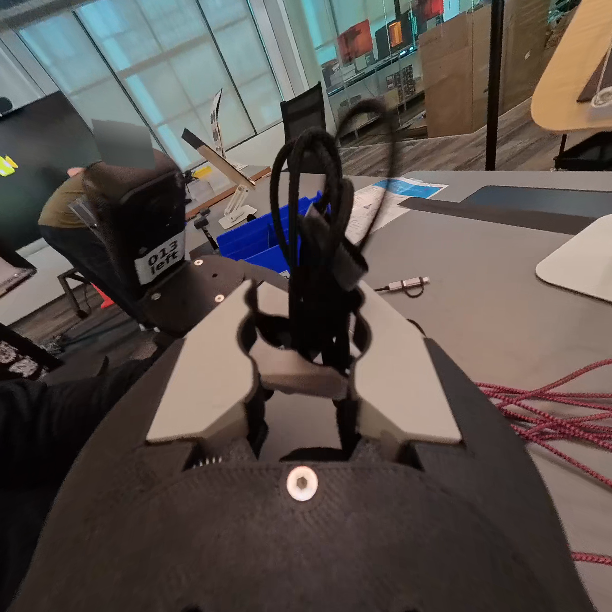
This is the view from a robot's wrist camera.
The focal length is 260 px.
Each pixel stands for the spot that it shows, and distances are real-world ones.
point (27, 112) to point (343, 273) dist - 397 cm
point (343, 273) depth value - 10 cm
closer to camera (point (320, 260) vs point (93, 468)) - point (93, 468)
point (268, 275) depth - 20 cm
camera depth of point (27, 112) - 243 cm
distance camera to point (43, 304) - 389 cm
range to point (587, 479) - 18 cm
